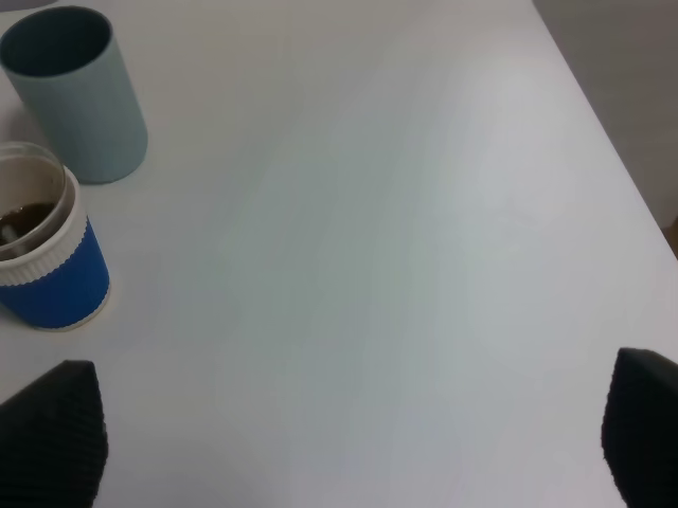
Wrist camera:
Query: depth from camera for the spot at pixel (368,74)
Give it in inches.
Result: Approx. 20.7 inches.
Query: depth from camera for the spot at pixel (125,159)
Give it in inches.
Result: Approx. 17.7 inches.
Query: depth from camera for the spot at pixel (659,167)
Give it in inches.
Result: Approx. 40.1 inches.
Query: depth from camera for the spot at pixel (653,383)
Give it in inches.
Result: Approx. 4.2 inches.
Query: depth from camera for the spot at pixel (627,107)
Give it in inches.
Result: Approx. 35.3 inches.
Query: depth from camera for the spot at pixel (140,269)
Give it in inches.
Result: Approx. 16.1 inches.
